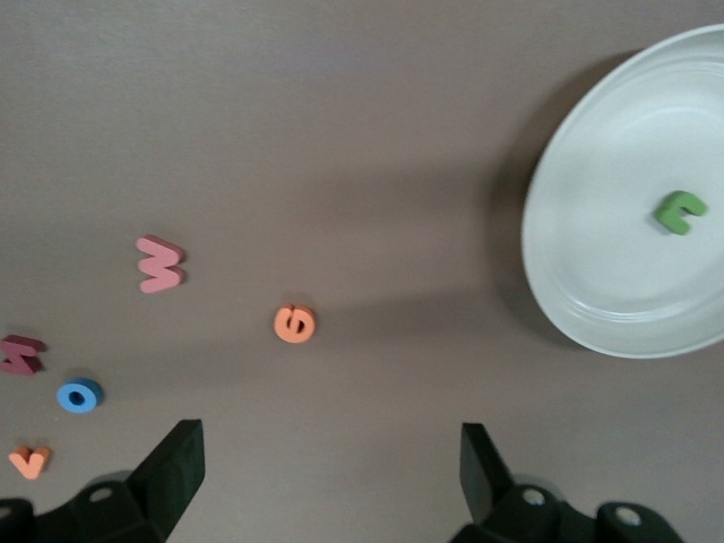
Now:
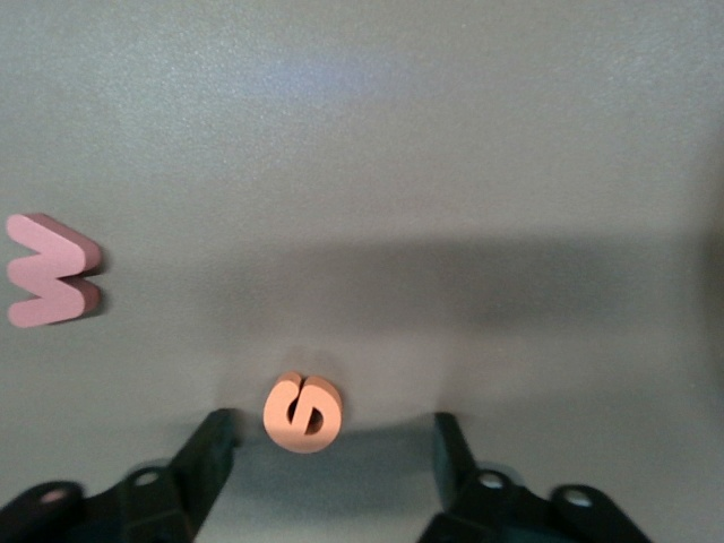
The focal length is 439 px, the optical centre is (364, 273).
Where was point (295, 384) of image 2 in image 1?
[289, 309]
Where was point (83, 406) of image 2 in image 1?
[179, 330]
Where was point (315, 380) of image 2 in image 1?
[299, 307]
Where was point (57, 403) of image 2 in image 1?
[165, 329]
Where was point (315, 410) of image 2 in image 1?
[301, 321]
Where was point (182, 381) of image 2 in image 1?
[231, 313]
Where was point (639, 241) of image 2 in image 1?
[454, 227]
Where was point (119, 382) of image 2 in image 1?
[197, 316]
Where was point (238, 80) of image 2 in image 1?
[246, 162]
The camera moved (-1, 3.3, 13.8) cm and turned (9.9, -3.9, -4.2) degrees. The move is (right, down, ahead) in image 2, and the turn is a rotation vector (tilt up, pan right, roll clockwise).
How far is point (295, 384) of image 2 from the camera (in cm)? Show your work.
Match in image 1: (289, 309)
Lens distortion: small
With the camera's turn undone = (289, 309) rotated by (-9.9, 3.9, 4.2) degrees = (313, 382)
Disparity in x = 313 - 295 = 18 px
Pixels from centre = 313 - 364 = -51 px
Depth = (focal length * move right - pixels from centre * move ahead) / disparity = (439 * (-1) - (-51) * 13.8) / 18 = (-439 - (-703.8)) / 18 = 264.8 / 18 = 14.7 cm
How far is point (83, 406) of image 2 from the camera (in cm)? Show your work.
Match in image 1: (179, 330)
Lens distortion: small
With the camera's turn undone = (179, 330) rotated by (-9.9, 3.9, 4.2) degrees = (201, 394)
Disparity in x = 201 - 83 = 118 px
Pixels from centre = 201 - 364 = -163 px
Depth = (focal length * move right - pixels from centre * move ahead) / disparity = (439 * (-1) - (-163) * 13.8) / 118 = (-439 - (-2249.4)) / 118 = 1810.4 / 118 = 15.3 cm
